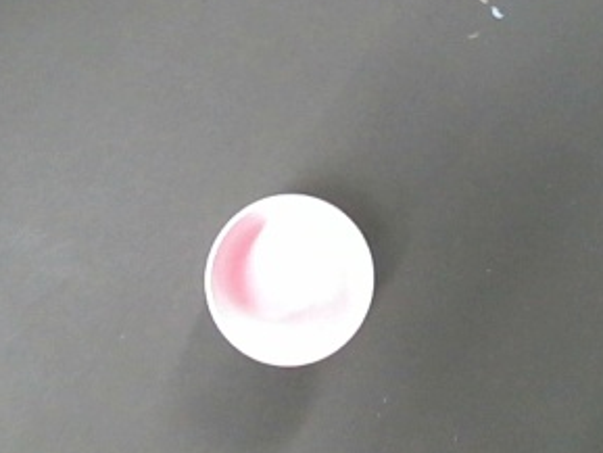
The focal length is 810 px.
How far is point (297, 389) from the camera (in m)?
0.444
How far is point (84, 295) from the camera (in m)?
0.426
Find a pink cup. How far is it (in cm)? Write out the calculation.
Location: (288, 280)
Edges: (288, 195), (288, 366)
Apparent span = 366 - 195 = 171 px
Physical span ≈ 7.7 cm
Distance from the camera = focal length × physical span / apparent span = 810 × 7.7 / 171 = 36.5 cm
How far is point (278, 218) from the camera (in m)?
0.384
